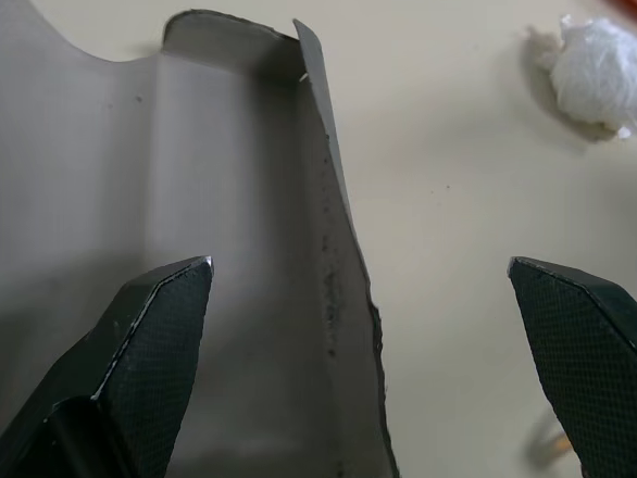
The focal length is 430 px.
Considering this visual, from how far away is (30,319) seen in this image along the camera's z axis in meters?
0.107

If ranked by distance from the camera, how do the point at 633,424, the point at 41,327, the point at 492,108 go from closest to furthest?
the point at 633,424 < the point at 41,327 < the point at 492,108

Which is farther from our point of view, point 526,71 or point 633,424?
point 526,71

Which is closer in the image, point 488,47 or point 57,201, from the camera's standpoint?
point 57,201

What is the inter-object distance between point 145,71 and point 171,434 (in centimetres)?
13.2

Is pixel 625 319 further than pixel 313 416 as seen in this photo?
No

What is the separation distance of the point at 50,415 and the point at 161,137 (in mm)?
111

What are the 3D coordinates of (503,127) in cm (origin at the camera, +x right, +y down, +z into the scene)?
(8.9, -5.4, 20.3)

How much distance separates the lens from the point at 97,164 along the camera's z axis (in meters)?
0.136

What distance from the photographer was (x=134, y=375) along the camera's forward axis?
0.065 m

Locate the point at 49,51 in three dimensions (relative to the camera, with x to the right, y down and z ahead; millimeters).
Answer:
(-95, -66, 148)

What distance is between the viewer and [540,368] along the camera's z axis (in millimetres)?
89

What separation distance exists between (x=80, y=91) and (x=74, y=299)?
0.076m

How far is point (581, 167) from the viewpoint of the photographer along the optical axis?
205mm

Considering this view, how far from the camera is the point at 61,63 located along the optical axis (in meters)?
0.148

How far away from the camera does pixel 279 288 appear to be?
0.425 feet

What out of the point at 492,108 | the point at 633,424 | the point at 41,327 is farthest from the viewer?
the point at 492,108

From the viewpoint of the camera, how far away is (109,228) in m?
0.127

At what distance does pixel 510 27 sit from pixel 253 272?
218 millimetres

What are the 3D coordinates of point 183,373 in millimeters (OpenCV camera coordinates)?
(-27, 26, 84)

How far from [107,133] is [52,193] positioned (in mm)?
28

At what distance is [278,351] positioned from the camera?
11.9cm

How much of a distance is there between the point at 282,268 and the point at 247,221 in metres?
0.020
